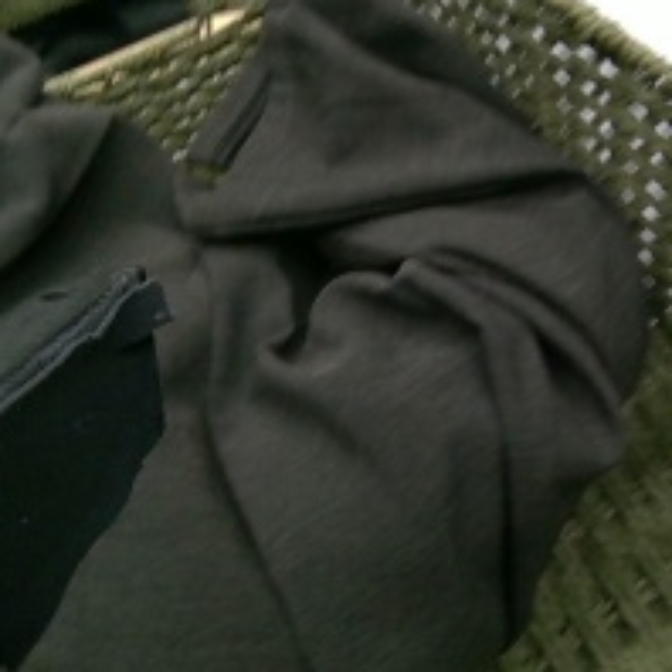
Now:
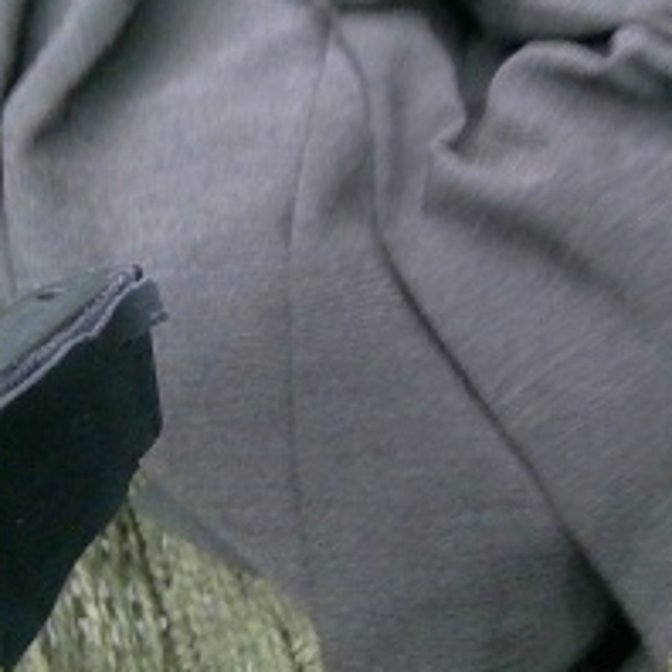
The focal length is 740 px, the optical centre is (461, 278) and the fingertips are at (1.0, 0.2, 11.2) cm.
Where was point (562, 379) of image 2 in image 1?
[319, 529]
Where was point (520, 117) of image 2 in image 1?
[329, 326]
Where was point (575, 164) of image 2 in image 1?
[355, 360]
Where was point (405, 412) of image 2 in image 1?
[184, 554]
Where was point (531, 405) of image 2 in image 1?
[292, 550]
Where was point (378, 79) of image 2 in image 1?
[224, 294]
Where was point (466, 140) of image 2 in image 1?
[294, 347]
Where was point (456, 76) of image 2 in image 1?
[292, 296]
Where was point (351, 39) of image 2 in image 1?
[209, 264]
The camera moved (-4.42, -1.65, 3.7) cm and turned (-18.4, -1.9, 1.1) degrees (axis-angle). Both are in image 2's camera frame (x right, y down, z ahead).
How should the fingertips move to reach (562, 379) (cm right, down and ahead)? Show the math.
Match in image 1: (319, 529)
Lens distortion: small
Without the rotation = (319, 529) rotated by (18.4, 1.9, -1.1) degrees = (354, 284)
Parallax in x = 354 − 562 = -208 px
Pixels from centre = 354 − 461 = -107 px
Depth = (focal length × move right − pixels from centre × move ahead) ÷ parallax = (740 × (-4.42) − (-107) × 3.7) ÷ (-208) = (-3270.8 − (-395.9)) ÷ (-208) = -2874.9 ÷ (-208) = 13.8 cm
Right of the camera = (x − centre x) × depth ÷ focal length = (562 − 461) × 13.8 ÷ 740 = 1.9 cm
Down from the camera = (y − centre y) × depth ÷ focal length = (379 − 278) × 13.8 ÷ 740 = 1.9 cm
From the fingertips = (right, down, depth) − fingertips = (1.9, 1.9, 13.8) − (1.0, 0.2, 11.2) = (0.9, 1.7, 2.6) cm
Would the fingertips close on that exact spot? no
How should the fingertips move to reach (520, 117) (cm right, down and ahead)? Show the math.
Match in image 1: (329, 326)
Lens distortion: small
Without the rotation = (329, 326) rotated by (18.4, 1.9, -1.1) degrees = (349, 87)
Parallax in x = 349 − 520 = -171 px
Pixels from centre = 349 − 461 = -112 px
Depth = (focal length × move right − pixels from centre × move ahead) ÷ parallax = (740 × (-4.42) − (-112) × 3.7) ÷ (-171) = (-3270.8 − (-414.4)) ÷ (-171) = -2856.4 ÷ (-171) = 16.7 cm
Right of the camera = (x − centre x) × depth ÷ focal length = (520 − 461) × 16.7 ÷ 740 = 1.3 cm
Down from the camera = (y − centre y) × depth ÷ focal length = (117 − 278) × 16.7 ÷ 740 = -3.6 cm
From the fingertips = (right, down, depth) − fingertips = (1.3, -3.6, 16.7) − (1.0, 0.2, 11.2) = (0.3, -3.8, 5.5) cm
Would the fingertips close on that exact spot? no
